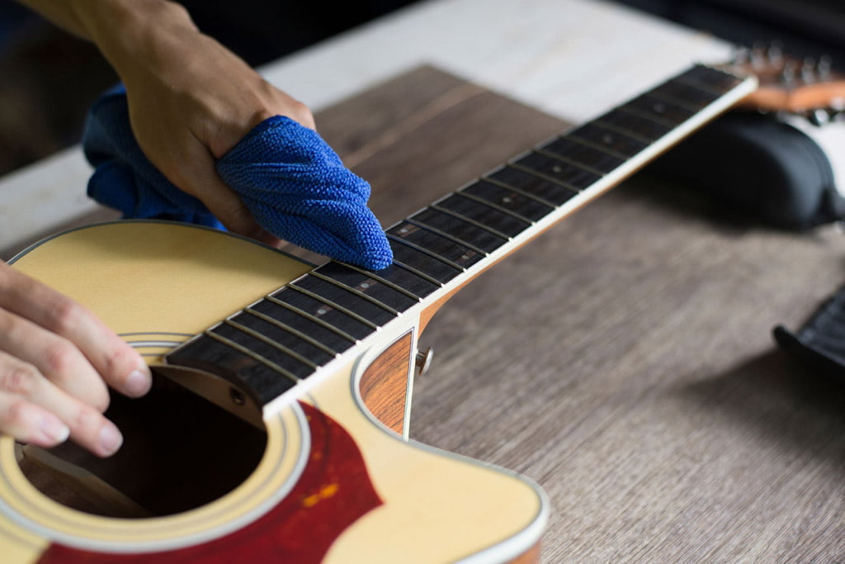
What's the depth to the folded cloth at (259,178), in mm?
Approximately 649 mm.
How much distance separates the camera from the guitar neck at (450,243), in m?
It's 0.666 m away.
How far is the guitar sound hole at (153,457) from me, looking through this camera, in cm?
Somewhere near 62.7 cm.
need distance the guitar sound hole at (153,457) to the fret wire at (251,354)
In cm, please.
It's about 8.9 cm.
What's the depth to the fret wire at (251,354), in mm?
I'd estimate 583 mm.
